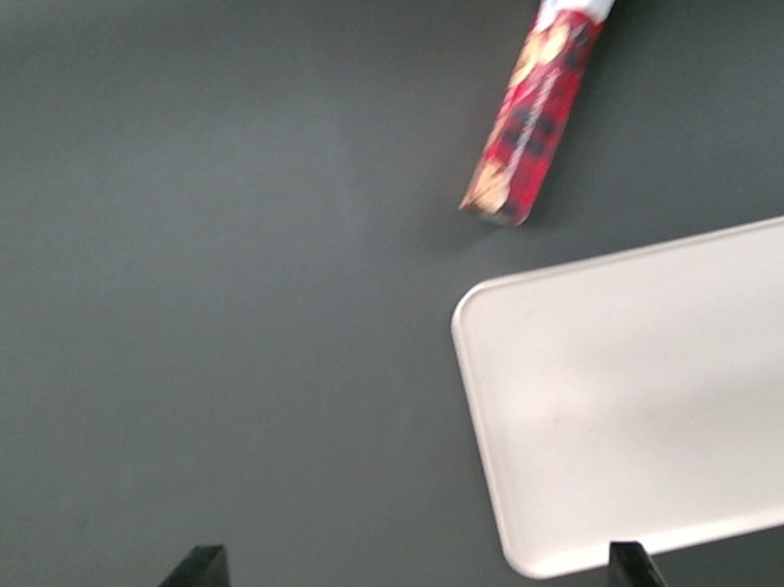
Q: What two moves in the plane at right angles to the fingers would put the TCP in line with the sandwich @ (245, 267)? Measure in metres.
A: Sandwich not visible
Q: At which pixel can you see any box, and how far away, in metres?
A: (553, 77), 0.43 metres
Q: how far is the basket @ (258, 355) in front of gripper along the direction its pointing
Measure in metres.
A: No basket in view
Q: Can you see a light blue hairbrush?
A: No
